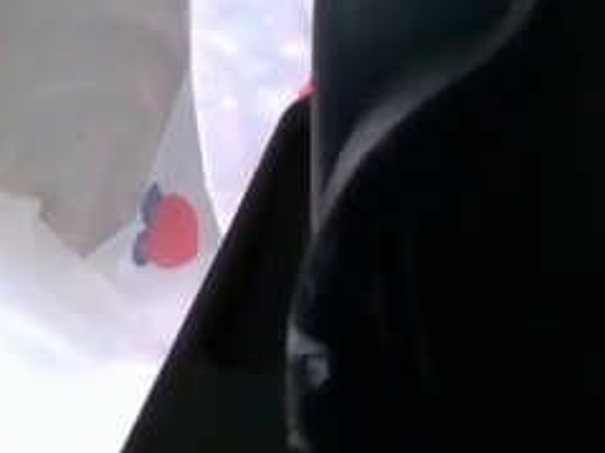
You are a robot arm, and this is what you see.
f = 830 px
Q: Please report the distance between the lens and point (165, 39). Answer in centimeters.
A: 27.7
